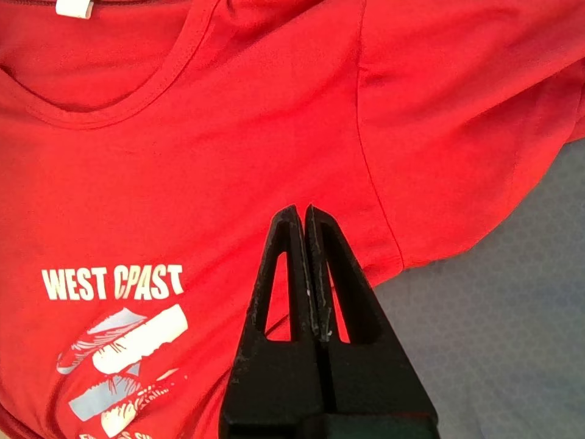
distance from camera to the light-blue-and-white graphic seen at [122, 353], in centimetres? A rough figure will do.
approximately 31 cm
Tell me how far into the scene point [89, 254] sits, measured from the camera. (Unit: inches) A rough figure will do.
approximately 12 in
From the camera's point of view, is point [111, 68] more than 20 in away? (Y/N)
N
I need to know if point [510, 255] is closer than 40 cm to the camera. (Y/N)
Y
